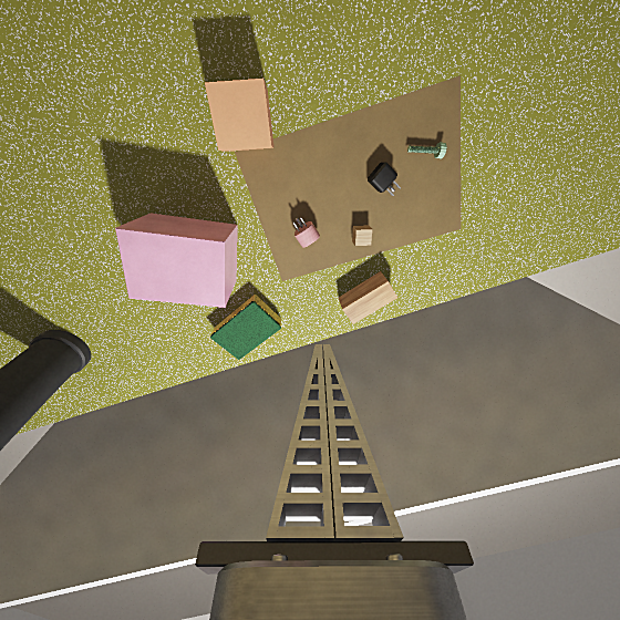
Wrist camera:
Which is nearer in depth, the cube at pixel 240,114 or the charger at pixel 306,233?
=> cube
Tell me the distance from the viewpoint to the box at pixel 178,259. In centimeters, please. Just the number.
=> 34.2
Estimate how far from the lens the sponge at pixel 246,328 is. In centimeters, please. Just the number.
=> 47.4
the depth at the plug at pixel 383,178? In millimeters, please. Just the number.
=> 376
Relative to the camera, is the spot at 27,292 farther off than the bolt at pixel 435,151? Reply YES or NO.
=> YES
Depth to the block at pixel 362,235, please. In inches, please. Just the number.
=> 16.3
